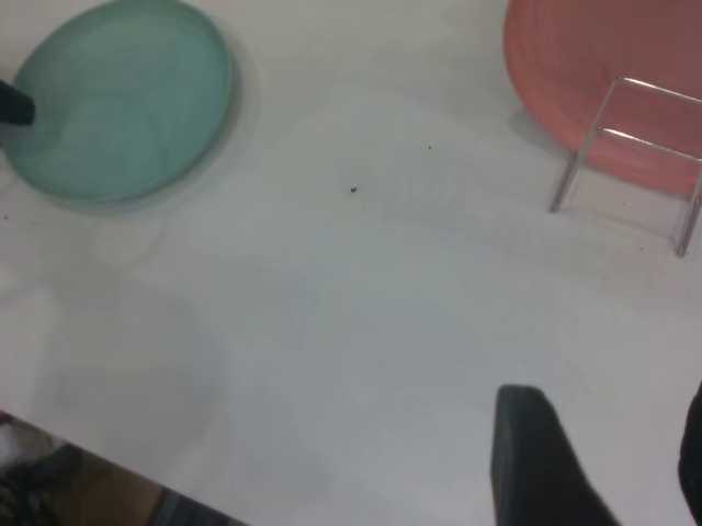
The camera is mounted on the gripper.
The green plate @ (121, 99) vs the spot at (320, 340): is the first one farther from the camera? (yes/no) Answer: Yes
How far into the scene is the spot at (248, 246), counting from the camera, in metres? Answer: Close to 0.518 metres.
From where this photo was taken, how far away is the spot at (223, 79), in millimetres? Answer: That's 585 millimetres.
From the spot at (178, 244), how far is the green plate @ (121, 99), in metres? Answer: approx 0.165 metres
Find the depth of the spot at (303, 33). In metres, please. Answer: Maybe 0.593 metres.
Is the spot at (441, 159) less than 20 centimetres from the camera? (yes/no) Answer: No
